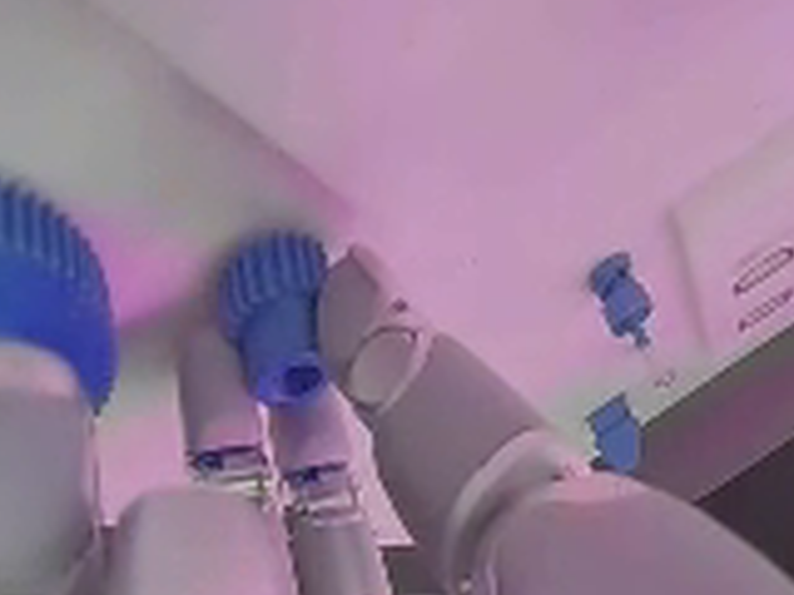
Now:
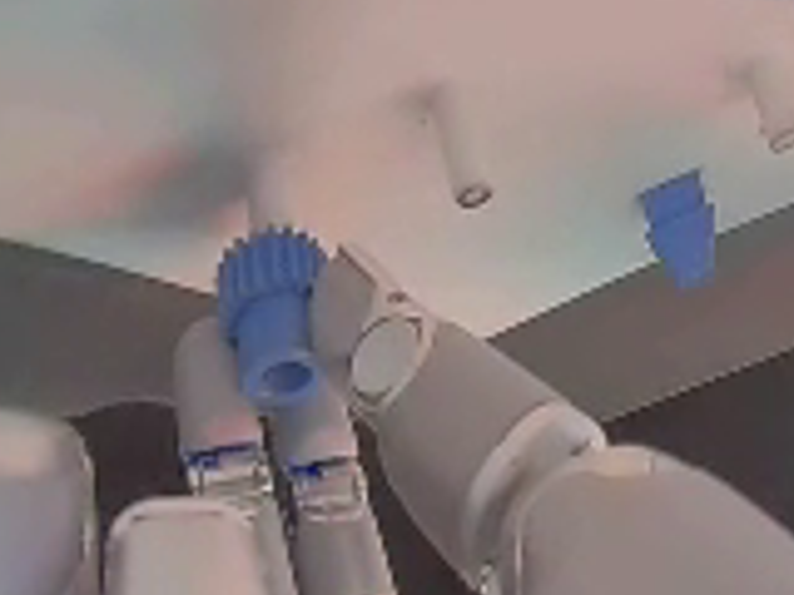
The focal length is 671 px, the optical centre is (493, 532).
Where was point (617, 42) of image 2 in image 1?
[544, 360]
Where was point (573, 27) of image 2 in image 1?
[515, 364]
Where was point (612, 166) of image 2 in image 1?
[560, 413]
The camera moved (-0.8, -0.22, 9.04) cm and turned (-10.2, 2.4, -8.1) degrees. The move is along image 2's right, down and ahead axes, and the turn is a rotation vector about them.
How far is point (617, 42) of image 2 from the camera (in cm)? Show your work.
Same point in image 1: (544, 360)
Lens distortion: too large to triangulate
Estimated depth ≈ 12.3 cm
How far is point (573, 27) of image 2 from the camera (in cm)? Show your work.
Same point in image 1: (515, 364)
Lens distortion: too large to triangulate
Estimated depth ≈ 11.6 cm
